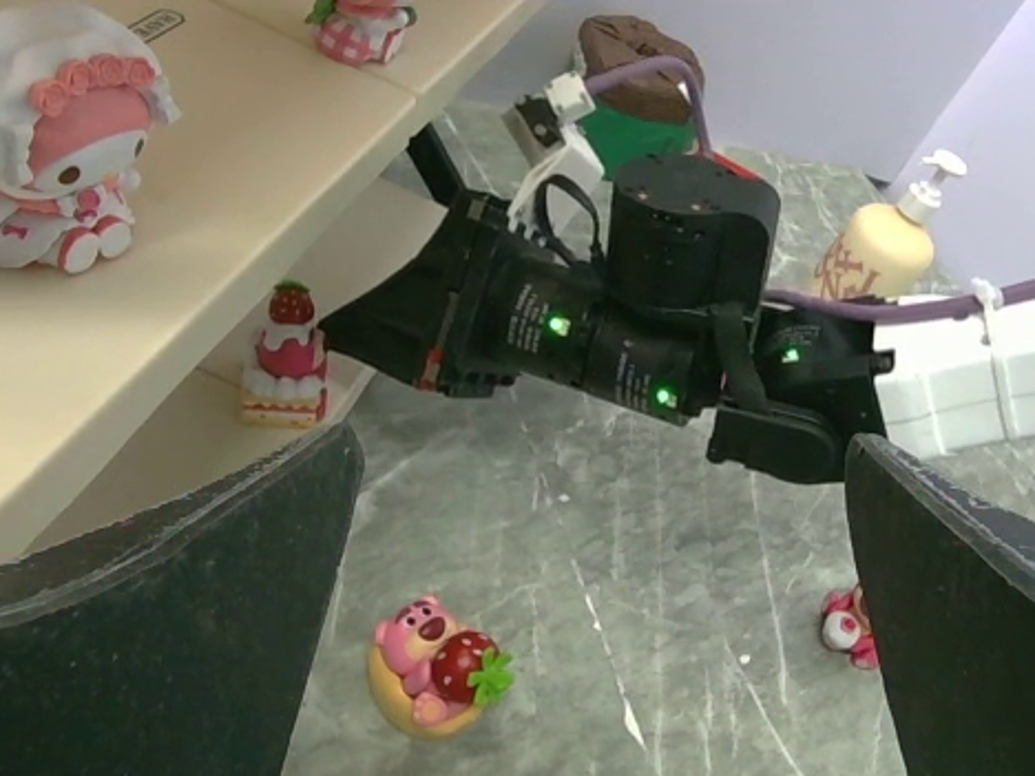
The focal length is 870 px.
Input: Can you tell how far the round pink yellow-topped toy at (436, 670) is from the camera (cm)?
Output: 38.0 centimetres
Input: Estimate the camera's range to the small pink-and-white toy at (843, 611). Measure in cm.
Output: 53.1 centimetres
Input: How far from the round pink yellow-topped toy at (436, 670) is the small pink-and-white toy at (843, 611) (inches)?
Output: 10.4 inches
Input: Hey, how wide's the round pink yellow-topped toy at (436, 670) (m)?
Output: 0.063 metres
